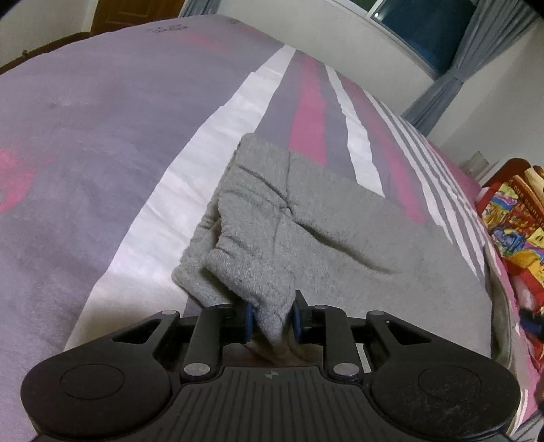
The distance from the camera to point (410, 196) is 13.8 in.
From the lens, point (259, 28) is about 44.6 in away.
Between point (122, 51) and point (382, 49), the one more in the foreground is point (122, 51).
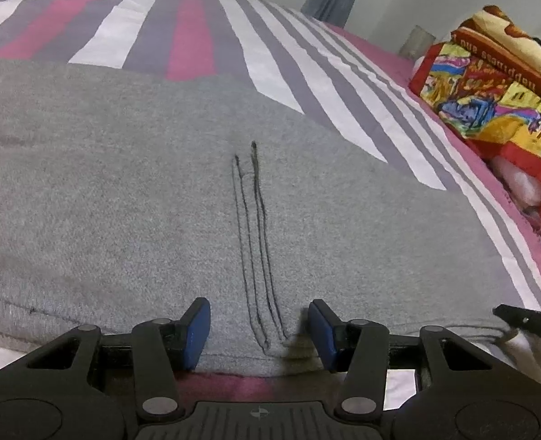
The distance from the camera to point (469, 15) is 46.6 in.
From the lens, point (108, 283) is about 4.8 in away.
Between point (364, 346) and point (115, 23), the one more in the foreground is point (364, 346).
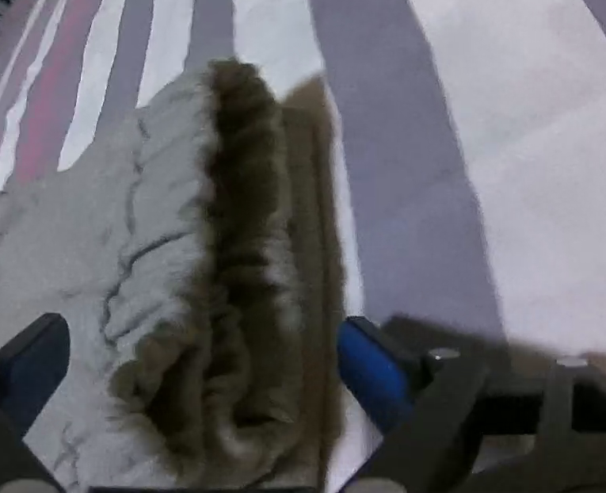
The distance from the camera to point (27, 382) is 4.2 in.
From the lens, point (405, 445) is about 2.8 in away.
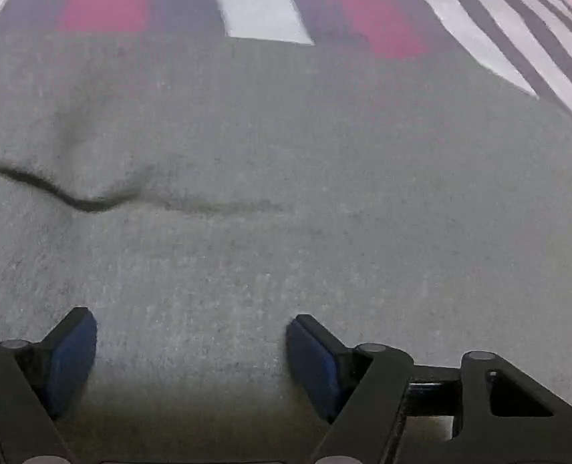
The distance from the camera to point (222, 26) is 10.2 in.
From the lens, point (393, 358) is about 4.1 in away.
